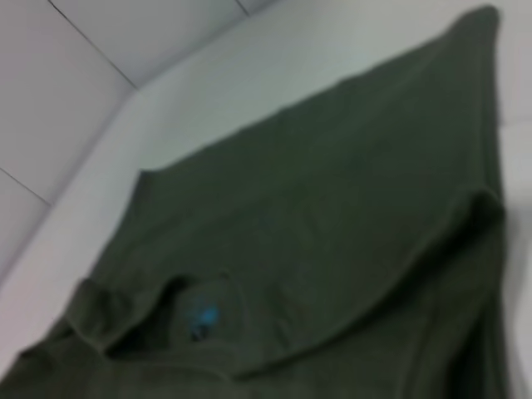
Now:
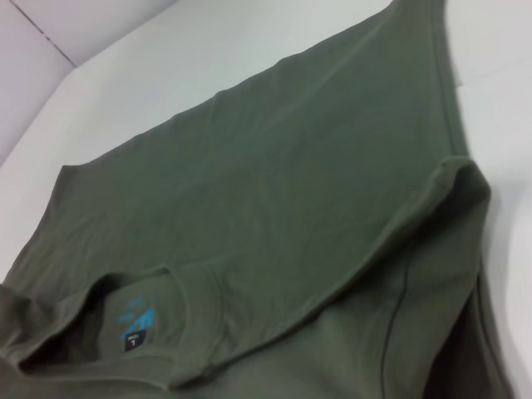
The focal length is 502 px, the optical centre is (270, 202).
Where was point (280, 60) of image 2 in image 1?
[340, 79]
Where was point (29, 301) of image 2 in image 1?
[110, 295]
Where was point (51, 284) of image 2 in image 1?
[130, 279]
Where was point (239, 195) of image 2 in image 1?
[296, 210]
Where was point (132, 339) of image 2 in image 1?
[198, 333]
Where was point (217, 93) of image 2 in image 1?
[279, 108]
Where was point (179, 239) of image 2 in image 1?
[241, 247]
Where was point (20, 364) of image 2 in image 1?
[105, 351]
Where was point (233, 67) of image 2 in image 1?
[295, 84]
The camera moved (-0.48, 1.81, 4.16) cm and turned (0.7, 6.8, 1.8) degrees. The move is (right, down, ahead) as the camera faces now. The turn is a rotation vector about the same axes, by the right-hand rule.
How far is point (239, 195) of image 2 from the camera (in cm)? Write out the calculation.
In image 1: (296, 210)
Lens distortion: small
With the camera's turn undone = (296, 210) rotated by (-0.7, -6.8, -1.8) degrees = (237, 216)
Parallax in y = 216 - 195 = 21 px
Pixels from centre = 216 - 202 = 14 px
Depth = (focal length * move down - pixels from centre * move ahead) / parallax = (502 * 1.81 - 14 * 4.16) / 21 = (908.62 - 58.24) / 21 = 850.38 / 21 = 40.5 cm
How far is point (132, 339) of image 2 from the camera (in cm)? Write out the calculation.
In image 1: (198, 333)
Lens distortion: small
With the camera's turn undone = (198, 333) rotated by (-0.7, -6.8, -1.8) degrees = (140, 346)
Parallax in x = 140 - 132 = 8 px, too small to triangulate
Estimated depth ~ 36.6 cm
